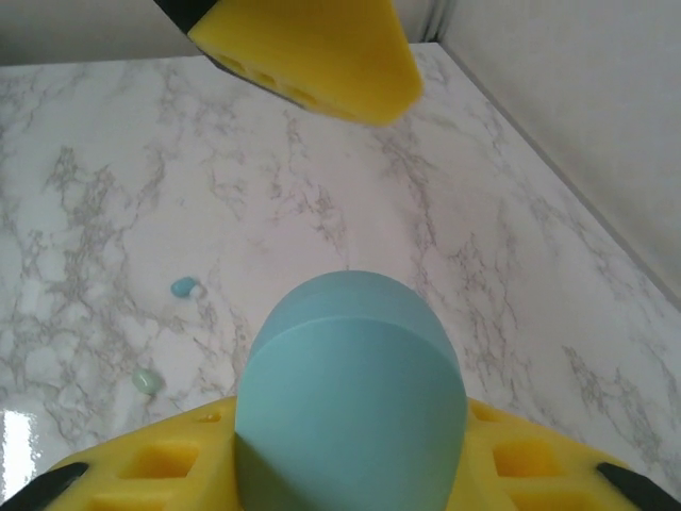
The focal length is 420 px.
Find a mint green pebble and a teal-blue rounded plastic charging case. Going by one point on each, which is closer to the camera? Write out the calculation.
Mint green pebble: pixel (147, 382), depth ≈ 33.1 cm
Teal-blue rounded plastic charging case: pixel (351, 405), depth ≈ 6.6 cm
Depths: 6.6 < 33.1
Closer: teal-blue rounded plastic charging case
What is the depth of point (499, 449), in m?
0.069
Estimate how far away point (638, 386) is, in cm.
40.7
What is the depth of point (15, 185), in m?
0.419
